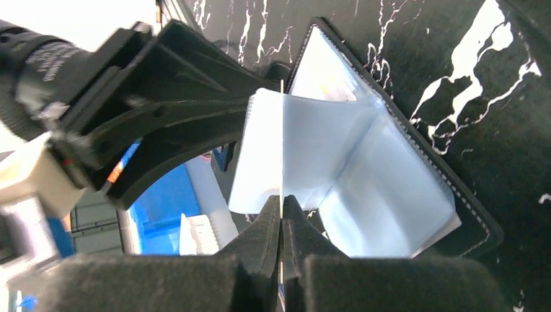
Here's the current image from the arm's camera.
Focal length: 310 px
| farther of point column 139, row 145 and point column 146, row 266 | point column 139, row 145 |
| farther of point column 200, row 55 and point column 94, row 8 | point column 94, row 8 |
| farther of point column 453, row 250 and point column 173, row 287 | point column 453, row 250 |
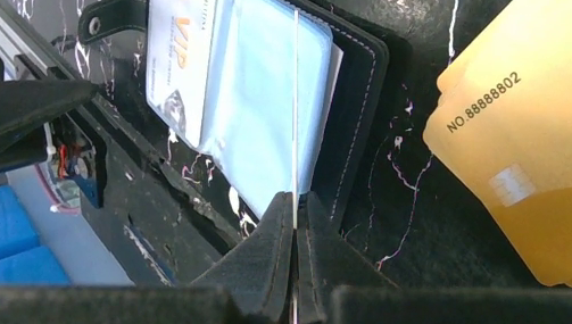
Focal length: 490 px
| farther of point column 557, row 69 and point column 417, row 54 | point column 417, row 54 |
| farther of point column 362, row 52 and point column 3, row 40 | point column 3, row 40 |
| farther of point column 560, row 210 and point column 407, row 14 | point column 407, row 14 |
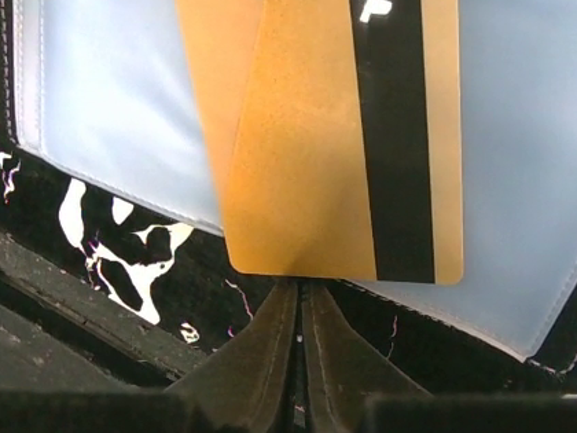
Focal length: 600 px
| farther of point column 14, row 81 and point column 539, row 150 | point column 14, row 81 |
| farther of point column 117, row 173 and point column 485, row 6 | point column 117, row 173 |
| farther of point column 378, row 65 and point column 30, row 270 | point column 30, row 270 |
